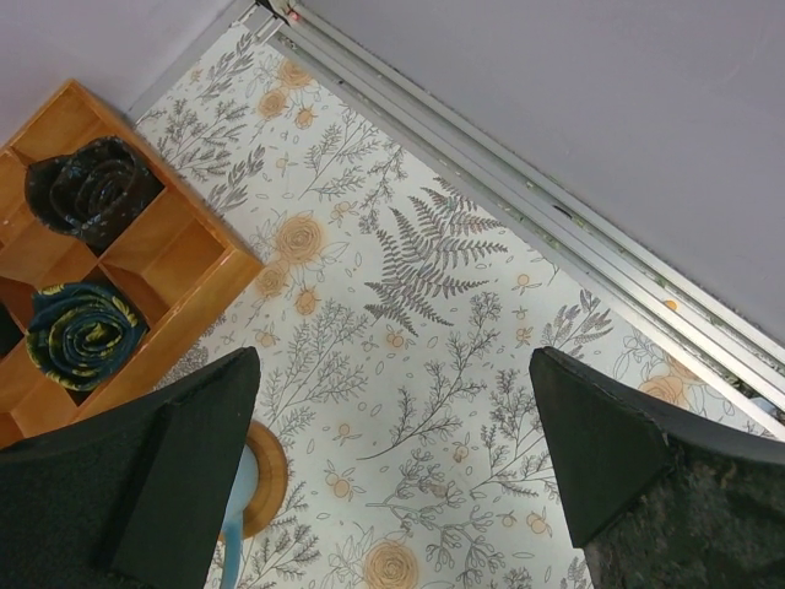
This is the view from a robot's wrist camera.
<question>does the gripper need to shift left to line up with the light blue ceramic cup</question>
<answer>yes</answer>
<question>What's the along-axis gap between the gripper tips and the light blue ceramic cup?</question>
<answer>3 cm from the fingertips.</answer>
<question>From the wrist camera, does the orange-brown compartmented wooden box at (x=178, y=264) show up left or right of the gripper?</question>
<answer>Left, I think.</answer>
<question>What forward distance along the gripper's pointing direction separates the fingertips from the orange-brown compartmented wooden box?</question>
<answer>I'd say 22 cm.</answer>
